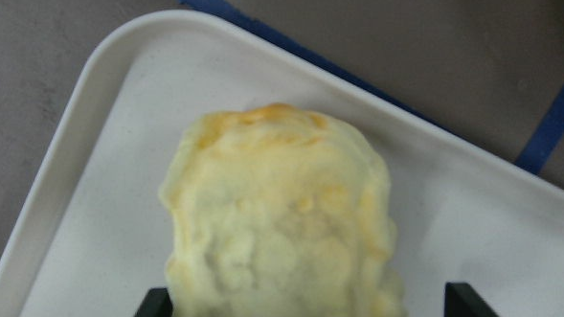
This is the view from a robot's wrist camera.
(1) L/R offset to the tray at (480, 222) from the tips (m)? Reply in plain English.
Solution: For the tray at (480, 222): 0.064 meters right.
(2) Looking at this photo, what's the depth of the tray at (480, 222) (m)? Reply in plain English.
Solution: Roughly 0.163 meters.
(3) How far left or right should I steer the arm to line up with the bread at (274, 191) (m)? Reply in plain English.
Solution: It's 0.011 meters left.
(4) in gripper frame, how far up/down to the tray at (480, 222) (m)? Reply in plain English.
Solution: Go 0.025 meters up.
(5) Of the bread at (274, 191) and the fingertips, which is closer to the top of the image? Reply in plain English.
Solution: The bread at (274, 191) is nearer the top of the image than the fingertips.
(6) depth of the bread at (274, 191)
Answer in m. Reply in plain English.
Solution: Close to 0.120 meters.
